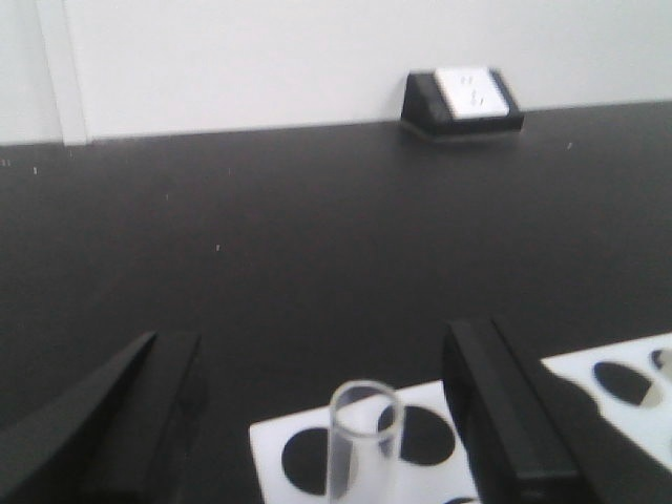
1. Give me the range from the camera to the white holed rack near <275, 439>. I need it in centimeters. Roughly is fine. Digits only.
16
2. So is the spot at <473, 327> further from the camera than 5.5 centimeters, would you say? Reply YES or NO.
YES.
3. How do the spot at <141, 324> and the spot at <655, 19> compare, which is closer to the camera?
spot at <141, 324>
